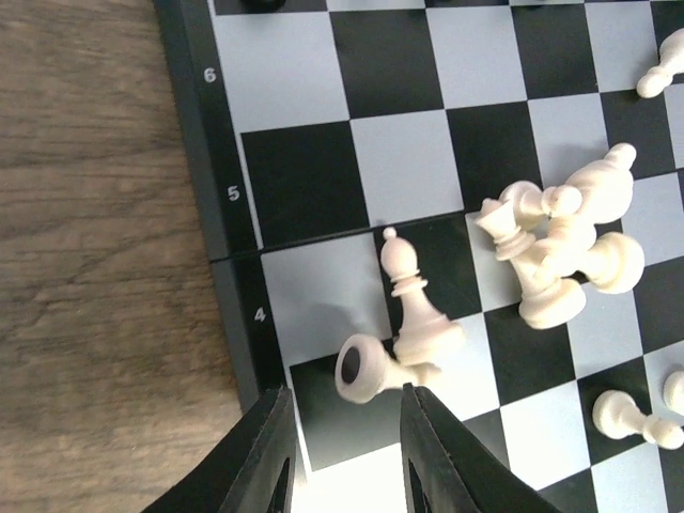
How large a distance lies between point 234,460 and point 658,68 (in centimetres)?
18.2

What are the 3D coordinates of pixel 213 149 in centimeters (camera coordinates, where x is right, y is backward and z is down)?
(-3.5, -11.1, -2.9)

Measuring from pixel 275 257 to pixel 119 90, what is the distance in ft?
0.217

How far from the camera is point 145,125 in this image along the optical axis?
12.1 centimetres

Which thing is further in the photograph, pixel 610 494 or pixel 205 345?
pixel 610 494

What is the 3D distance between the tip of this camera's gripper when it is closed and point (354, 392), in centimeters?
1.2

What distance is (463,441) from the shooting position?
0.217ft

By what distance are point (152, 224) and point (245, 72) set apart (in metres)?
0.051

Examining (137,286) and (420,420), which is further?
(137,286)

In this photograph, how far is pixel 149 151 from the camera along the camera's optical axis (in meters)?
0.121

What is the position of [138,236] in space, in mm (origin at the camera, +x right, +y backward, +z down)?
(-60, -120, -7)

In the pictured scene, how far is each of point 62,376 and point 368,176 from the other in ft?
0.335

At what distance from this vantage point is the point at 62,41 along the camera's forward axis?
4.52 inches

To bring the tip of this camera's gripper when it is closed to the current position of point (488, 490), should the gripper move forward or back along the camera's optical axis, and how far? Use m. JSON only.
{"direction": "back", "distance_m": 0.041}

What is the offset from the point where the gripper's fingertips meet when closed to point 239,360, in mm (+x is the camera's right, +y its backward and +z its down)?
(-29, -18, -8)

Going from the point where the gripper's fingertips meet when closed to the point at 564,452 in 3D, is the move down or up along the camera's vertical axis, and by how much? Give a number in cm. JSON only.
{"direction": "down", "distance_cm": 3.1}

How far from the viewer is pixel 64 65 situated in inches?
4.53

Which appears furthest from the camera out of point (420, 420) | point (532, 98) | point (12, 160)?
point (532, 98)

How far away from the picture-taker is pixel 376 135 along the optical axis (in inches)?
4.87

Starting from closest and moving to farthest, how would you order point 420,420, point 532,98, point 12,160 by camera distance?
point 420,420, point 12,160, point 532,98

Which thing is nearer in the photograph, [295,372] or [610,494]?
[295,372]

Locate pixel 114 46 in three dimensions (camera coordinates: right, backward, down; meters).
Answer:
(-0.066, -0.119, -0.061)

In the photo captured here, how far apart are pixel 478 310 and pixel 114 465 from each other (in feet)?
0.383

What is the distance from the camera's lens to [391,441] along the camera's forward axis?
12.4 centimetres

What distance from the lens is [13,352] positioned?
0.364 feet

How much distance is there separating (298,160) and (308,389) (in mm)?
64

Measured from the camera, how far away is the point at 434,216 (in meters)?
0.129
